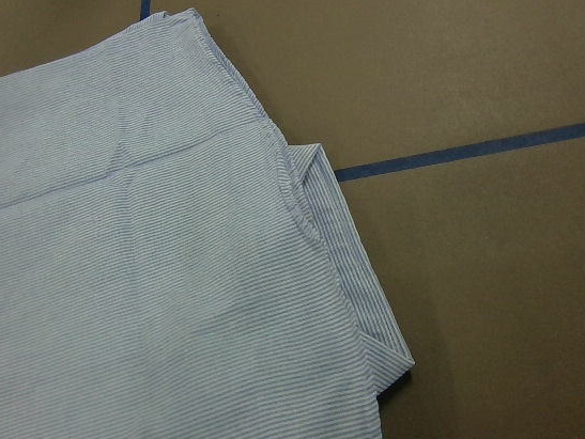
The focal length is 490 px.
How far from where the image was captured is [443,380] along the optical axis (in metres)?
0.280

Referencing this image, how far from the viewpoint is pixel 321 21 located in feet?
1.340

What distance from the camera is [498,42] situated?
14.10 inches

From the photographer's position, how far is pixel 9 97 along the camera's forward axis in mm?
448

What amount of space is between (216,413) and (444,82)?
10.60 inches

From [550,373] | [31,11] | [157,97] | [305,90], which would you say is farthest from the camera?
[31,11]

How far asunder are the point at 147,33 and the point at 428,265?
32.1 centimetres

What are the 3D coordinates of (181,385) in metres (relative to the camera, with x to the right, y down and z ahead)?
(-0.066, 0.098, 0.294)

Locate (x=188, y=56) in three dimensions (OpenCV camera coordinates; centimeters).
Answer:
(-8.9, -14.0, 42.2)

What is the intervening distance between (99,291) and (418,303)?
214mm

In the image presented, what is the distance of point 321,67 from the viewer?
1.279 feet

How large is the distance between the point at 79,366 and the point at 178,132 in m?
0.183

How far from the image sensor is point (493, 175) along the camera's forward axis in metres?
0.320

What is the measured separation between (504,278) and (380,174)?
0.104 m

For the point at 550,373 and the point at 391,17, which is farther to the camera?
the point at 391,17

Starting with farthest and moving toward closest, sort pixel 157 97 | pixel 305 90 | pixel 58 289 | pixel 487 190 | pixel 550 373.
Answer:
pixel 157 97, pixel 305 90, pixel 58 289, pixel 487 190, pixel 550 373

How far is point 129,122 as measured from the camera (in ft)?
1.329

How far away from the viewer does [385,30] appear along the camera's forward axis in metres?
0.388

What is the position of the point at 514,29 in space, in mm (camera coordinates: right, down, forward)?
(163, -140, 359)

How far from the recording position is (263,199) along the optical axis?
0.333 metres

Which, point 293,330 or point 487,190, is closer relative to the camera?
point 293,330

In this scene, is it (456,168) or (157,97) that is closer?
(456,168)

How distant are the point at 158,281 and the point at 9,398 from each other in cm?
12.8
